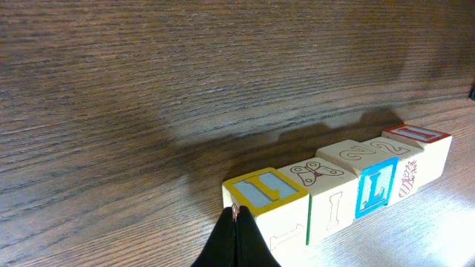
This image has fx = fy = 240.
| farther item, point <16, 165> vs point <406, 172> | point <406, 172> |
| straight-line distance the yellow-topped end block at <264, 196> to point <407, 151> | 10 cm |
| extra camera distance point <407, 151> compared to the yellow-topped end block at <264, 196> | 4 cm |
| point <359, 185> observed depth | 12 cm |
| point <439, 91> vs point <79, 22> nearer | point <79, 22> |
